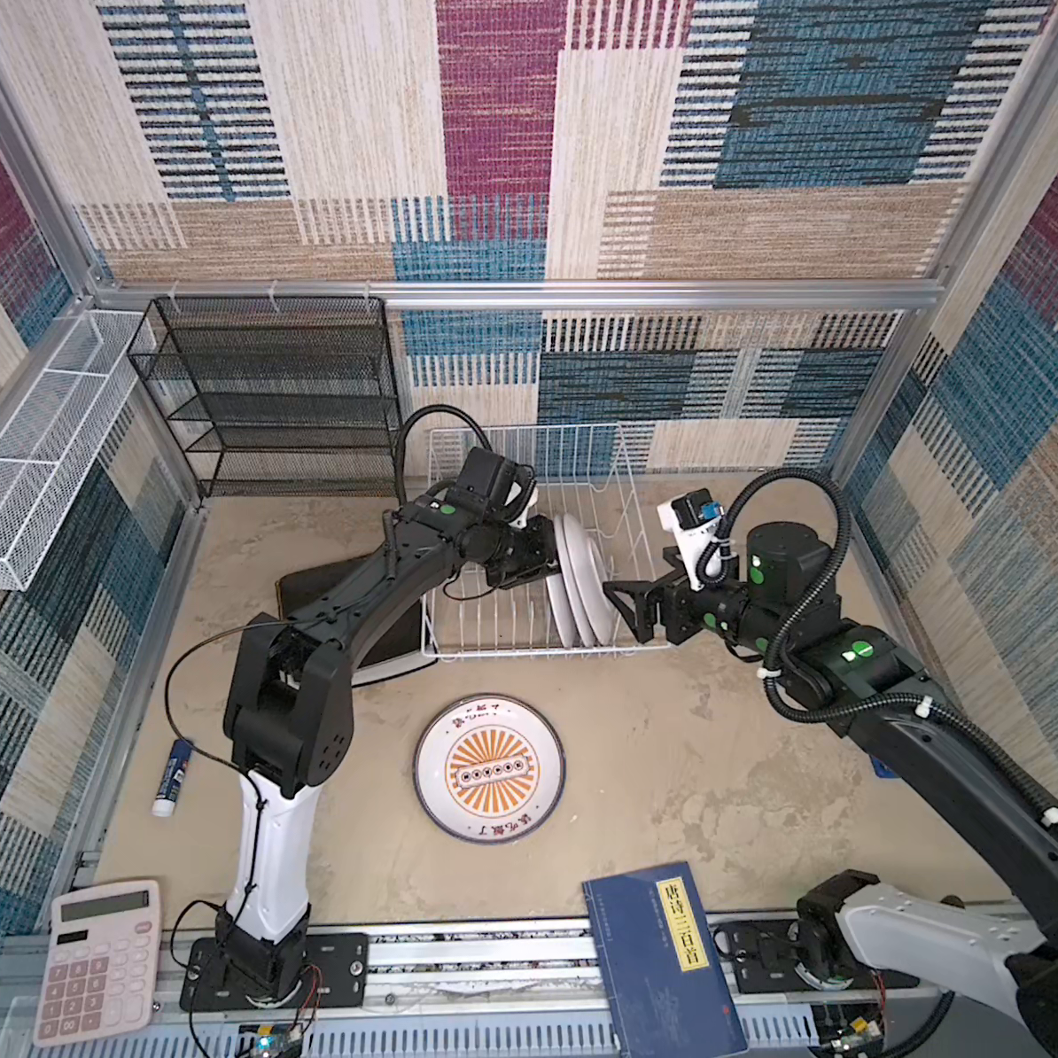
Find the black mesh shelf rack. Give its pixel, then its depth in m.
(241, 384), 1.097 m
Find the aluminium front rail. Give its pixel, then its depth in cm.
(522, 989), 73.9 cm
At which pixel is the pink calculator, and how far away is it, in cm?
(99, 964), 73.9 cm
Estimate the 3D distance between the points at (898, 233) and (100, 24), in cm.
100.5
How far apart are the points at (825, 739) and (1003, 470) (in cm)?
41.9
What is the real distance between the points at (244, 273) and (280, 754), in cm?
70.6
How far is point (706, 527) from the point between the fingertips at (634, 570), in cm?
13.5
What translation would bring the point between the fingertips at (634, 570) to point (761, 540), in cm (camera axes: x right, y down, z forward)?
7.0, -3.1, -18.1
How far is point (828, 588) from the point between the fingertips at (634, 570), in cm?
23.2
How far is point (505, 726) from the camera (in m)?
0.915
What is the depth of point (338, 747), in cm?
57.1
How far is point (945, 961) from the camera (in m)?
0.539
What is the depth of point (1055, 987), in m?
0.421
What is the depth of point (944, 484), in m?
0.980
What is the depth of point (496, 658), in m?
0.973
